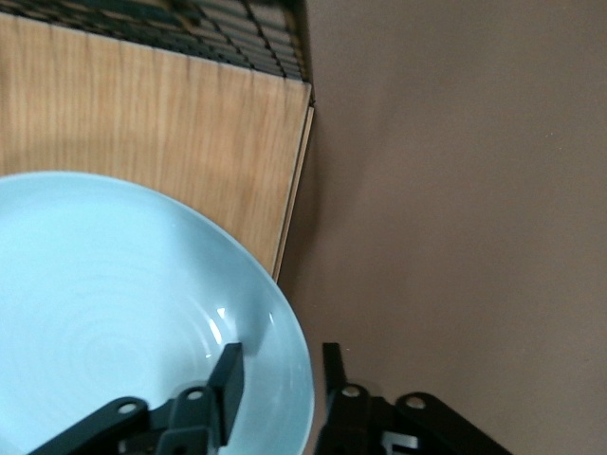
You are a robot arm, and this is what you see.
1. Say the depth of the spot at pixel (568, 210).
31.1 cm
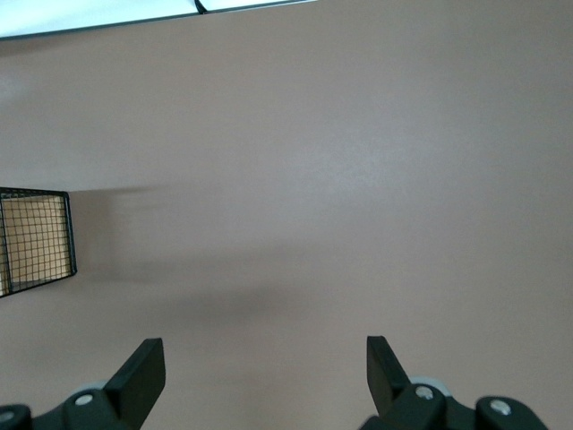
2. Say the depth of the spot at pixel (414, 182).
61.3 cm
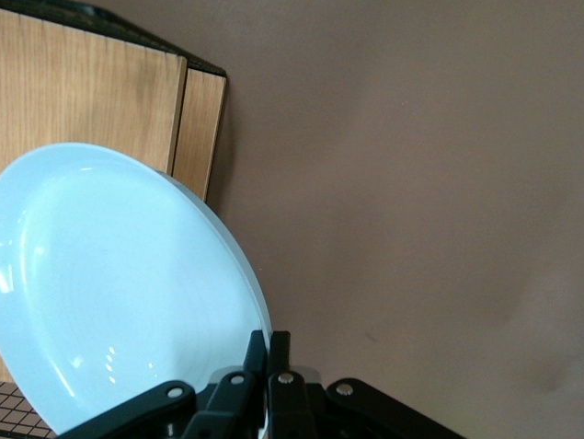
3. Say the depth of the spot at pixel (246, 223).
43.1 cm
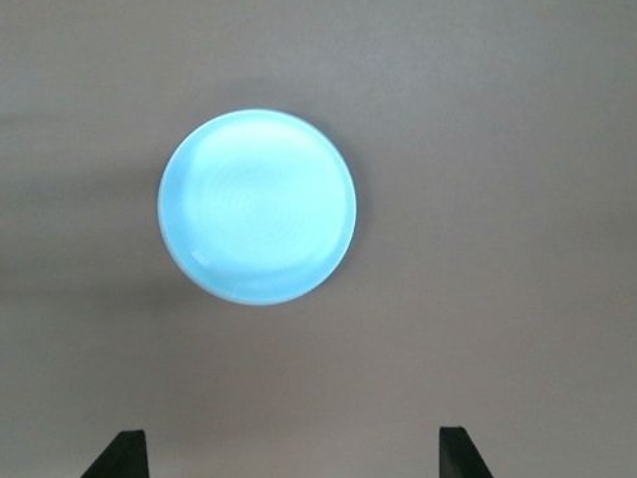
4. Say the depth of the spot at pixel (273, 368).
52.5 cm
